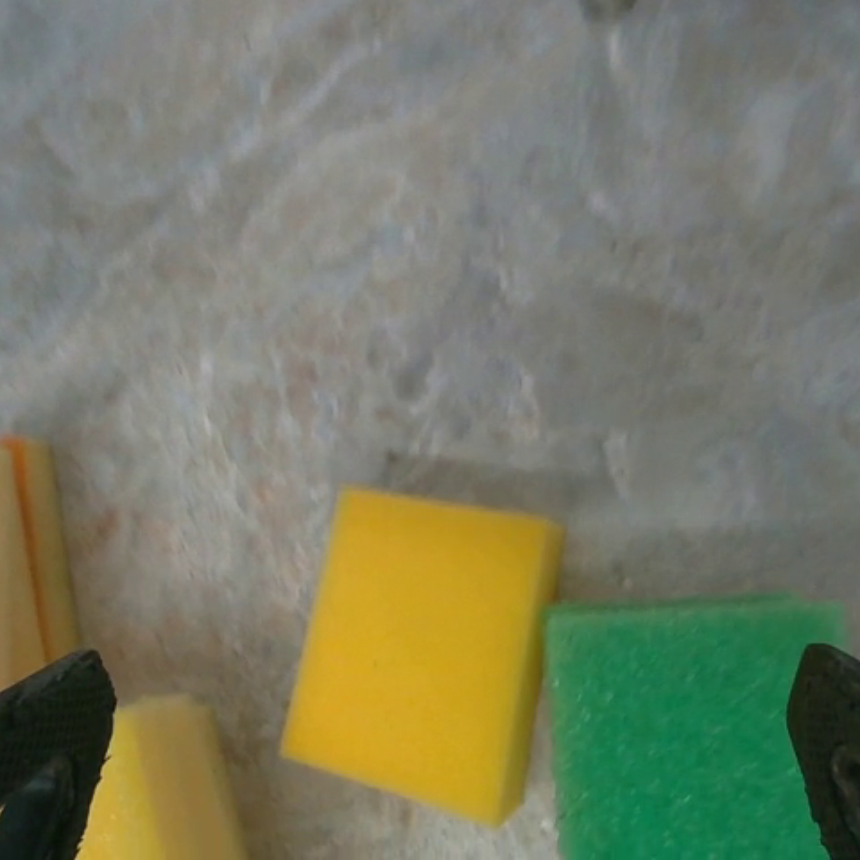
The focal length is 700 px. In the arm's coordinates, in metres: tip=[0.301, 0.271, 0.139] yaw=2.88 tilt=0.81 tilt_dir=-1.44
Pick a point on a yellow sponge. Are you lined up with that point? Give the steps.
Yellow sponge: pixel (420, 672)
Spot straight below the gripper: (583, 662)
Gap right in the picture ~ -0.050 m
Gap up in the picture ~ -0.004 m
Picture right, in the arm's axes = (cos(yaw), sin(yaw)) = (cos(2.88), sin(2.88)) = (-0.966, 0.259)
Picture up, in the arm's axes = (-sin(yaw), cos(yaw)) = (-0.259, -0.966)
Move = gap right * picture right + gap up * picture up = -0.050 * (-0.966, 0.259) + (-0.004) * (-0.259, -0.966) = (0.049, -0.009) m
Goal = tip + move = (0.301, 0.271) + (0.049, -0.009) = (0.350, 0.262) m
Distance to move = sqrt(0.049**2 + (-0.009)**2) = 0.050 m
Lined up (within 0.02 m)? 0.050 >= 0.02, so no
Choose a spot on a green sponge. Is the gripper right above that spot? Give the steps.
Green sponge: pixel (674, 762)
Spot straight below the gripper: (583, 662)
Gap right in the picture ~ 0.019 m
Gap up in the picture ~ -0.022 m
Picture right, in the arm's axes = (cos(yaw), sin(yaw)) = (cos(2.88), sin(2.88)) = (-0.966, 0.259)
Picture up, in the arm's axes = (-sin(yaw), cos(yaw)) = (-0.259, -0.966)
Move = gap right * picture right + gap up * picture up = 0.019 * (-0.966, 0.259) + (-0.022) * (-0.259, -0.966) = (-0.013, 0.026) m
Goal = tip + move = (0.301, 0.271) + (-0.013, 0.026) = (0.288, 0.297) m
Distance to move = sqrt((-0.013)**2 + 0.026**2) = 0.029 m
Lined up (within 0.02 m)? 0.029 >= 0.02, so no
